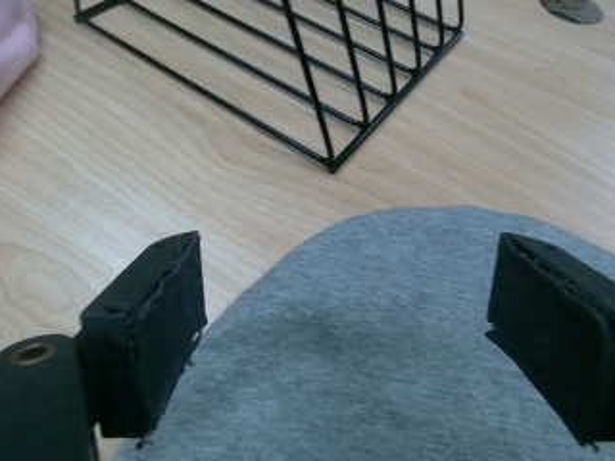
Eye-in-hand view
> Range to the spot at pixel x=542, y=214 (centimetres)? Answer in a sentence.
Seen from the camera, the spot at pixel x=542, y=214 lies at a depth of 20 cm.
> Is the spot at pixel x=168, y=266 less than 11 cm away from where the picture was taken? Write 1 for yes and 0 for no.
1
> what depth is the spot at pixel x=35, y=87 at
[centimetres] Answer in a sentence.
From the look of it, the spot at pixel x=35, y=87 is 22 cm from the camera.
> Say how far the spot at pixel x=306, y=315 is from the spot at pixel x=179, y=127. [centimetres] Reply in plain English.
Straight-line distance, the spot at pixel x=306, y=315 to the spot at pixel x=179, y=127: 12 cm.
